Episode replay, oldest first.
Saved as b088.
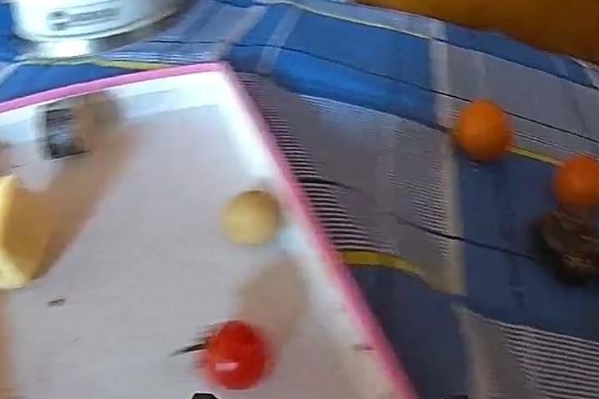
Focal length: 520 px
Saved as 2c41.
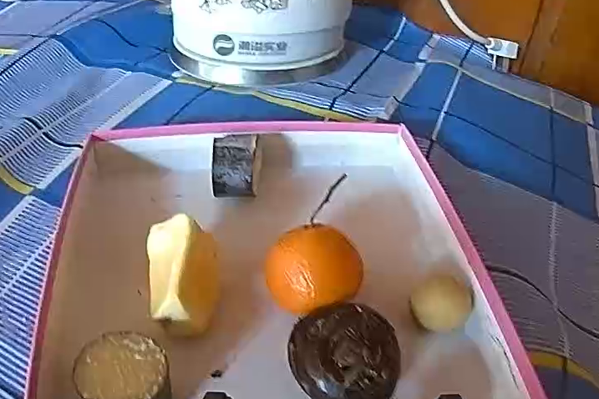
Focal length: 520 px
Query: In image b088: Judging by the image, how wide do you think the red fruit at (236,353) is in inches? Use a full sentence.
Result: The red fruit at (236,353) has a width of 0.9 in.
